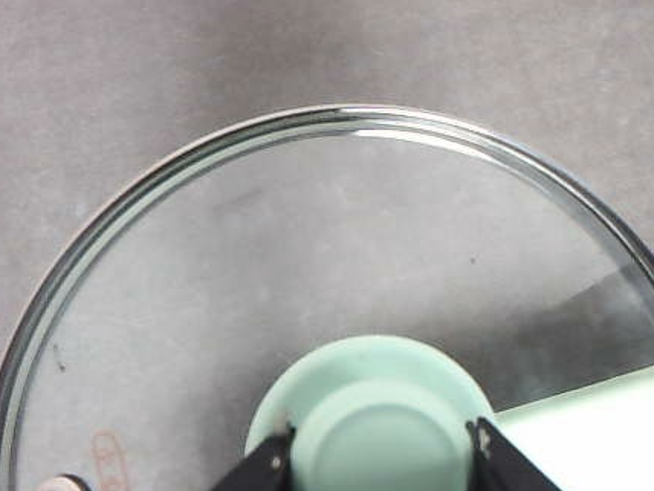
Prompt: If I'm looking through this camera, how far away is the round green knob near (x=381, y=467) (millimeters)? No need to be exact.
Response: Around 104 millimeters

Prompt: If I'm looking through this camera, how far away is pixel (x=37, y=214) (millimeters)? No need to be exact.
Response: Around 402 millimeters

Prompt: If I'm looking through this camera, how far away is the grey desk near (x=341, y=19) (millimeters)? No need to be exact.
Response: Around 436 millimeters

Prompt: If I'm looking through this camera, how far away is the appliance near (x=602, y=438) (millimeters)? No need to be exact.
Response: Around 287 millimeters

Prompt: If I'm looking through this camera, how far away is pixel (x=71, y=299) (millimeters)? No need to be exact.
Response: Around 155 millimeters

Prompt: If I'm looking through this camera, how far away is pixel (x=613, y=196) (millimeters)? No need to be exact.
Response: Around 406 millimeters

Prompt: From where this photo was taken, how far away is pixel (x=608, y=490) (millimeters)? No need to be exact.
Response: Around 278 millimeters

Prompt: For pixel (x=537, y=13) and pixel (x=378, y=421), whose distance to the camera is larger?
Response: Pixel (x=537, y=13)

